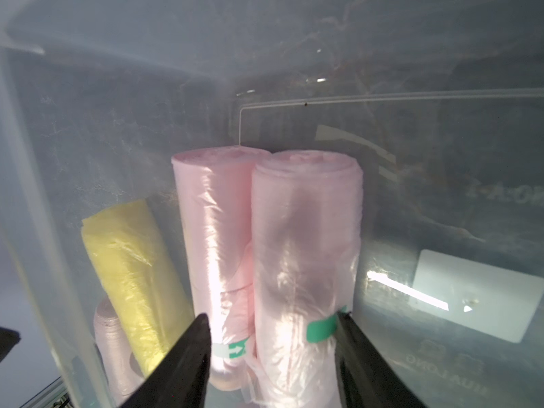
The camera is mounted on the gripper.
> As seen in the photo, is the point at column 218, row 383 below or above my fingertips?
below
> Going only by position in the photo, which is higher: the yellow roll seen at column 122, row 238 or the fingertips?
the yellow roll seen at column 122, row 238
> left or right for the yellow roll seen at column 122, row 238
left
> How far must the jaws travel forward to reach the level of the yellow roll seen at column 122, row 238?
approx. 0.073 metres
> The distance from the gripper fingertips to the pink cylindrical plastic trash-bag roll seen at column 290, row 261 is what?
approx. 0.031 metres
